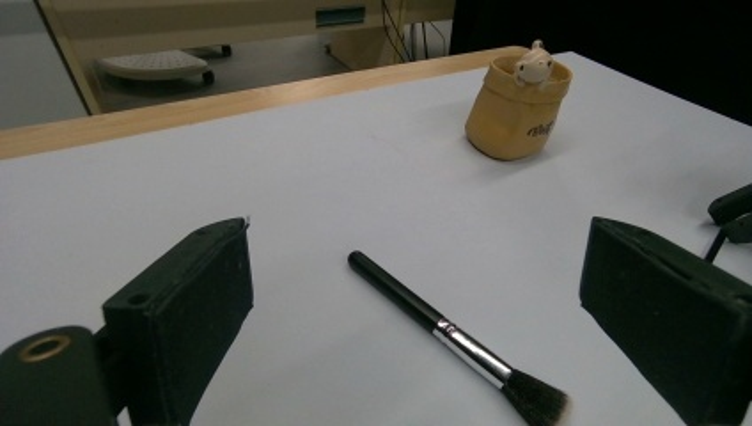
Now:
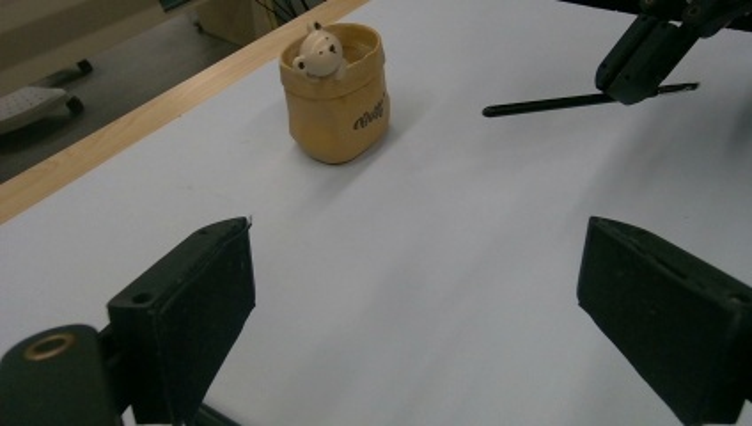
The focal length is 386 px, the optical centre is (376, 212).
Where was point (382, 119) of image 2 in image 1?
[545, 138]
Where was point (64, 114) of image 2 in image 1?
[197, 81]
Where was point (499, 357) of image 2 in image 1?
hidden
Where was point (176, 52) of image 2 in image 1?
[302, 62]
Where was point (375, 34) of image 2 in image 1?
[567, 71]
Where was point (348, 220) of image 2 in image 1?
[505, 199]
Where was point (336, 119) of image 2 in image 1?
[518, 121]
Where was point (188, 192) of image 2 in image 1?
[373, 141]
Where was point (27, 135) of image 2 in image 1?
[162, 88]
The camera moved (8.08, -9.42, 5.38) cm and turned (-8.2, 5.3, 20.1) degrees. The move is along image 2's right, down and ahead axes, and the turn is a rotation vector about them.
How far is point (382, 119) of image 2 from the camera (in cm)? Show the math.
Same point in image 1: (545, 138)
Lens distortion: small
With the camera's turn undone = (545, 138) rotated by (8.2, -5.3, -20.1) degrees = (466, 34)
Disparity in y = 34 - 119 = -85 px
Pixels from centre = 34 - 212 = -178 px
Depth = (focal length × move down - pixels from centre × move ahead) / disparity = (386 × (-9.42) - (-178) × 5.38) / (-85) = (-3636.12 - (-957.64)) / (-85) = -2678.48 / (-85) = 31.5 cm
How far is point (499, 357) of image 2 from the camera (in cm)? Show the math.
Same point in image 1: hidden, so can't triangulate
Depth by eye ≈ 20.3 cm
